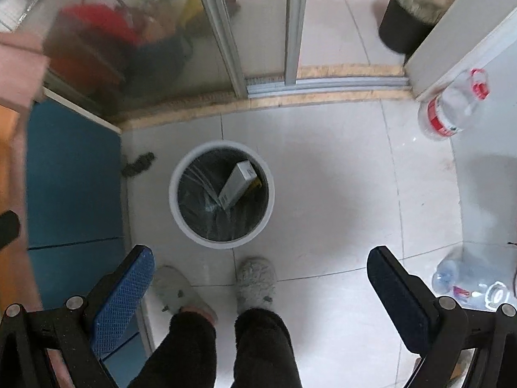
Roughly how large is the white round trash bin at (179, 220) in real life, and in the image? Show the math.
Real size ~ 25.7 cm
Opposite edges: (221, 140), (221, 249)
Size in pixels = 249 - 140 = 109 px
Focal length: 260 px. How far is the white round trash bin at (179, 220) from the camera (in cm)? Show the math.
Depth = focal length * real size / size in pixels = 260 * 25.7 / 109 = 61.3 cm
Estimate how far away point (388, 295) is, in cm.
8.4
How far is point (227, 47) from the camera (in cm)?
56.6
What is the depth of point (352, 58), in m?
0.88
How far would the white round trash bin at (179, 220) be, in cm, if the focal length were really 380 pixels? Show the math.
Depth = focal length * real size / size in pixels = 380 * 25.7 / 109 = 89.6 cm
